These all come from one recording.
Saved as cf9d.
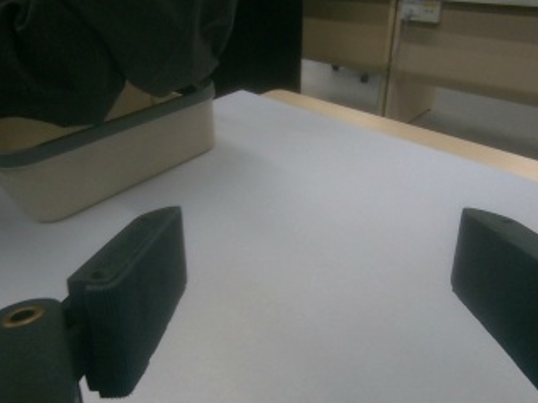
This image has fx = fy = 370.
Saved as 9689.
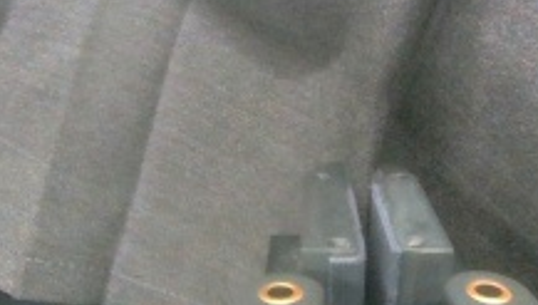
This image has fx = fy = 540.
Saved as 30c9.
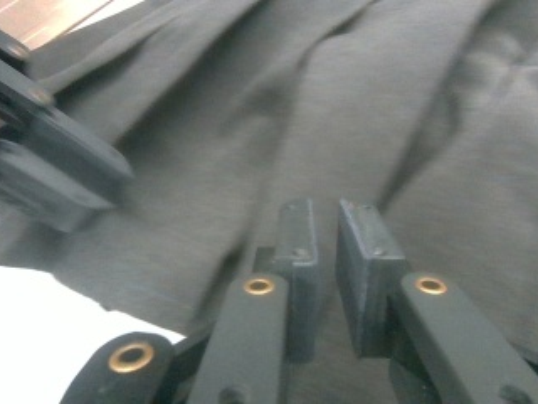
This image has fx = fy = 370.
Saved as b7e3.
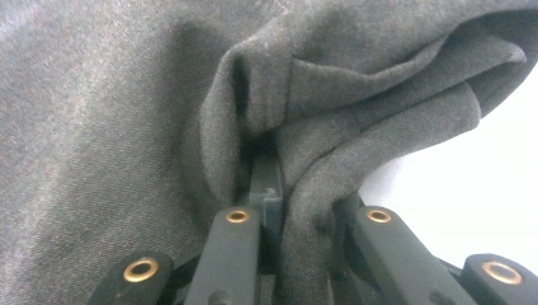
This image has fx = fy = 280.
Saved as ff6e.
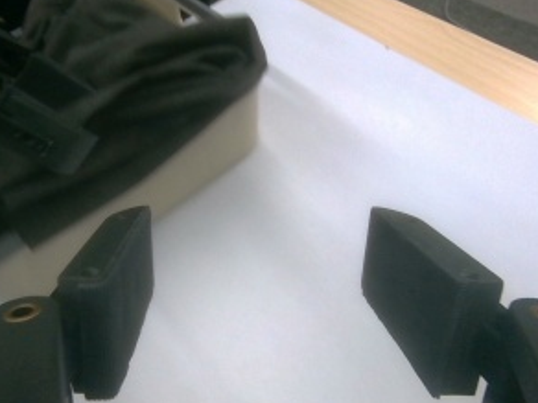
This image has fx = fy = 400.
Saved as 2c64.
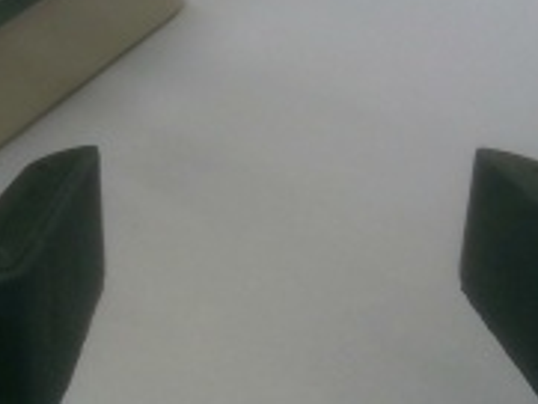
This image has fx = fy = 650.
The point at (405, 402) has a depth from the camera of 0.254 m.
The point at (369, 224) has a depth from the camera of 0.312 m.
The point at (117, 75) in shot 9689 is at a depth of 0.171 m.
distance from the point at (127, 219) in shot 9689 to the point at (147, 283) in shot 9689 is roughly 0.020 m
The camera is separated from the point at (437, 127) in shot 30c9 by 0.174 m.
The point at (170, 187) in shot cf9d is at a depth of 0.443 m.
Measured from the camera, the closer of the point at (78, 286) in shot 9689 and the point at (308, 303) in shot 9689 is the point at (308, 303) in shot 9689.
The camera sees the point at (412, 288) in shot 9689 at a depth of 0.076 m.
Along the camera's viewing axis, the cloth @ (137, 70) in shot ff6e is 0.240 m out.
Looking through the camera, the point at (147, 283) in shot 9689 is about 0.152 m away.
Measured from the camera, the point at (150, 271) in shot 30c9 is 0.173 m away.
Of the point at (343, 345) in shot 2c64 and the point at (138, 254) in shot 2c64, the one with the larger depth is the point at (138, 254) in shot 2c64.
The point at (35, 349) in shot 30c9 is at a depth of 0.201 m.
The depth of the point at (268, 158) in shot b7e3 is 0.096 m.
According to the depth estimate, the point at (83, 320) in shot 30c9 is 0.203 m from the camera.
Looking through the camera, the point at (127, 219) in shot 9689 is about 0.160 m away.
